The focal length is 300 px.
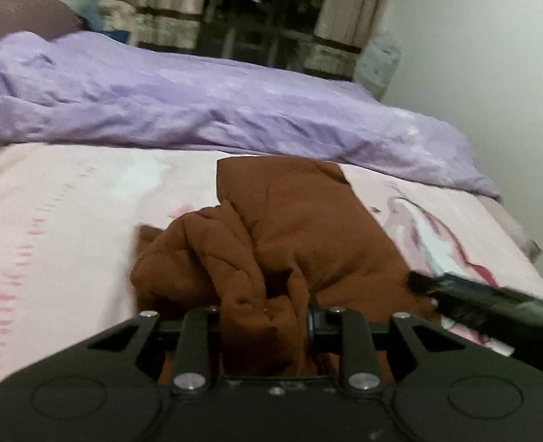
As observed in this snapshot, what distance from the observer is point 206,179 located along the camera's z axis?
52.3cm

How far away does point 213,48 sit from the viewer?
3052mm

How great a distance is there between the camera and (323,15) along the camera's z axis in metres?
2.151

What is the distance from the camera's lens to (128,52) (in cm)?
128.4

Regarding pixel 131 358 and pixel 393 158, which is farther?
pixel 393 158

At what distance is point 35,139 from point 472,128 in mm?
2030

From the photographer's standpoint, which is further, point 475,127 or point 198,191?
point 475,127

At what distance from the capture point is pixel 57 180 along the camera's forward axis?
42.4 cm

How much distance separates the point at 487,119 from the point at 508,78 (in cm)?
29.7

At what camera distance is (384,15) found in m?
2.212

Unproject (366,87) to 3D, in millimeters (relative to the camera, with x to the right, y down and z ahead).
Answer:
(847, -1204, 2417)

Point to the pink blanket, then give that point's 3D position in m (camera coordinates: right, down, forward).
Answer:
[52,234], at (-0.299, 0.018, 0.327)

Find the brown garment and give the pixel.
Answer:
[303, 234]

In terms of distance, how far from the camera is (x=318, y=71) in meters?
2.407

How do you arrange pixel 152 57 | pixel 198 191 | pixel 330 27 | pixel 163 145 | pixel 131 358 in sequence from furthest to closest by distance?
pixel 330 27
pixel 152 57
pixel 163 145
pixel 198 191
pixel 131 358

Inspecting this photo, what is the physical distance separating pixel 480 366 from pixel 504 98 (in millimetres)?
1832

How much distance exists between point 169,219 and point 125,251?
89 mm

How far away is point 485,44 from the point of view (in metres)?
1.249

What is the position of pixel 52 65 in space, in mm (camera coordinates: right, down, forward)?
(-716, -505, 678)
